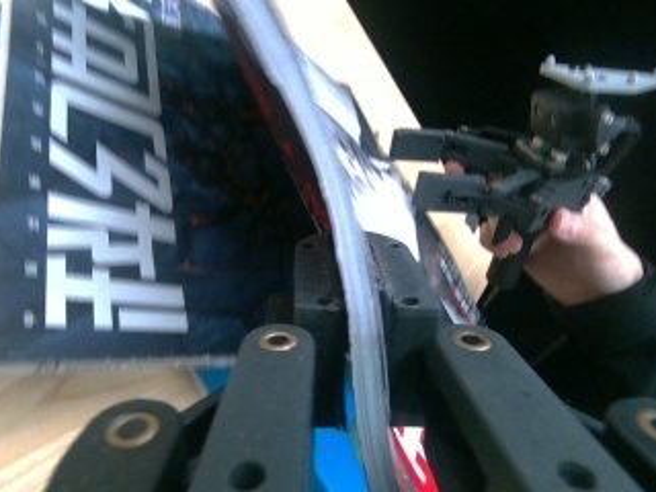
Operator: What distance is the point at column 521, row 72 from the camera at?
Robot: 110.1 cm
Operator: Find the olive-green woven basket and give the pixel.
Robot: No olive-green woven basket in view, so I can't say.
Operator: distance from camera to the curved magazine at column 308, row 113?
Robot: 9.0 cm
